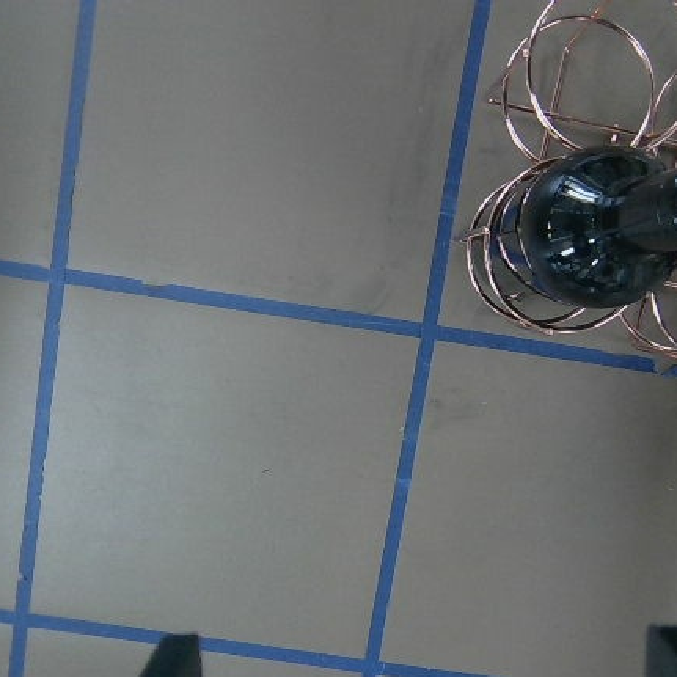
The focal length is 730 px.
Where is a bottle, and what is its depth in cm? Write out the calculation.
Location: (600, 228)
Edges: (591, 150), (668, 275)
Span in the image = sqrt((668 - 591)**2 + (275 - 150)**2) = 147 px
Real span ~ 6.4 cm
Distance from the camera = focal length * real span / span in the image = 730 * 6.4 / 147 = 31.8 cm
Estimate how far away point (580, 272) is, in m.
0.316
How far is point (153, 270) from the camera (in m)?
0.473
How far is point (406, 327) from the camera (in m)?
0.480
